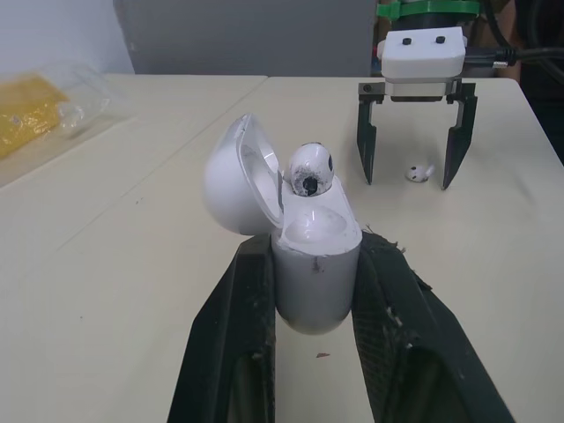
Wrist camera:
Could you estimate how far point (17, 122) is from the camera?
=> 43.1 cm.
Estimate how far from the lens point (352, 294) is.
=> 8.2 cm.
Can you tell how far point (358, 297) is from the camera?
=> 7.9 cm.
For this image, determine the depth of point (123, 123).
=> 48.5 cm.
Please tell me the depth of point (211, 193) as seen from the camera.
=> 7.8 cm.
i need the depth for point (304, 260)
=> 7.2 cm.
